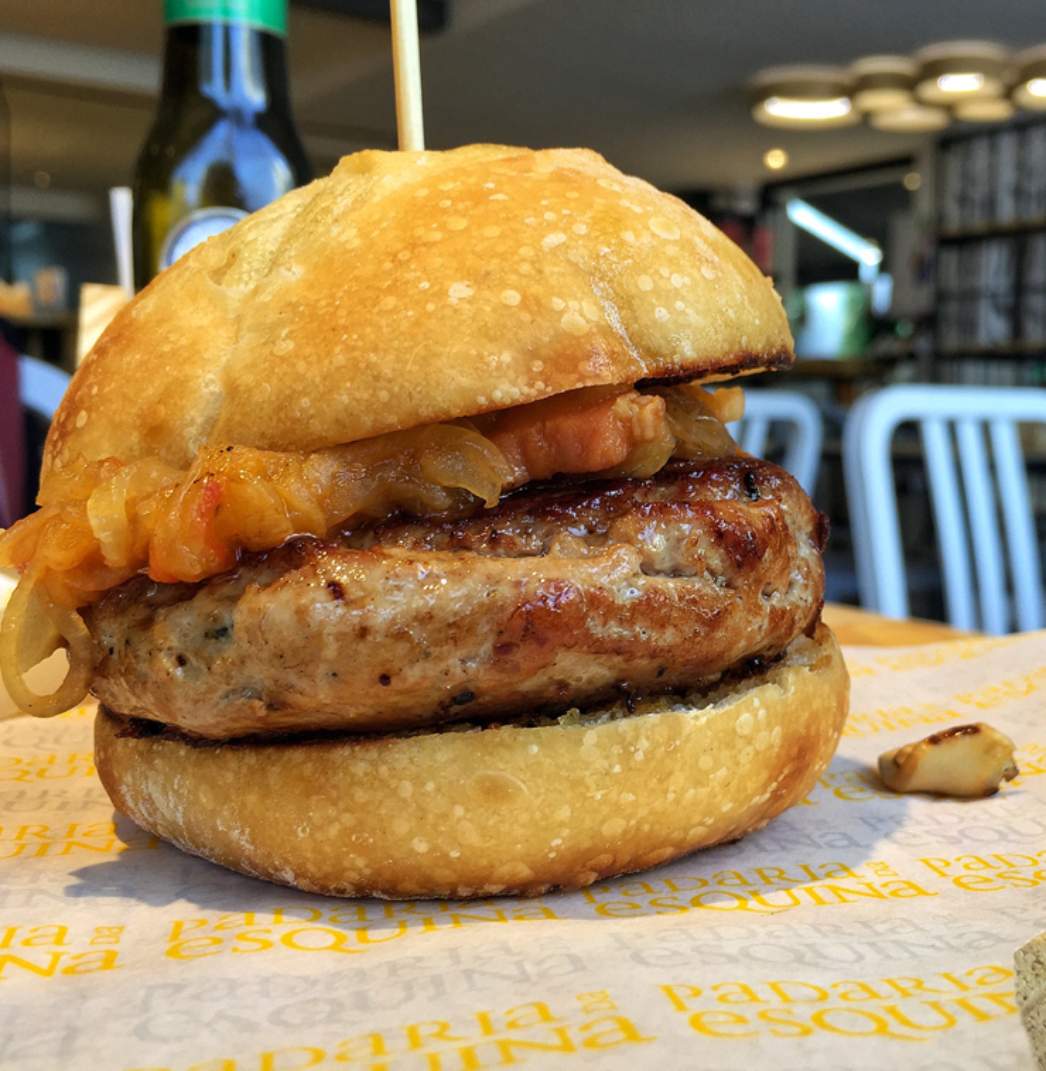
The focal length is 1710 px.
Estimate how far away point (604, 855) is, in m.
0.235
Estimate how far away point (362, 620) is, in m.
0.223
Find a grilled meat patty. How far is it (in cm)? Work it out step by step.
Position in the image: (477, 609)
Edge pixels: (98, 671), (816, 553)
Size in pixels = sqrt((816 - 98)**2 + (671 - 553)**2) = 728 px
True size ~ 9.8 cm
Distance = focal length * true size / size in pixels = 1710 * 9.8 / 728 = 23.0 cm
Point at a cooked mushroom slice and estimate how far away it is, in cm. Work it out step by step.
Position in the image: (952, 763)
Edge pixels: (879, 772), (1012, 755)
Size in pixels = sqrt((1012 - 879)**2 + (772 - 755)**2) = 134 px
True size ~ 2.1 cm
Distance = focal length * true size / size in pixels = 1710 * 2.1 / 134 = 26.8 cm
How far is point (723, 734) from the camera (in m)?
0.239
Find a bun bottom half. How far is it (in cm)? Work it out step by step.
Position in the image: (491, 789)
Edge pixels: (123, 811), (830, 755)
Size in pixels = sqrt((830 - 123)**2 + (811 - 755)**2) = 709 px
True size ~ 9.7 cm
Distance = focal length * true size / size in pixels = 1710 * 9.7 / 709 = 23.4 cm
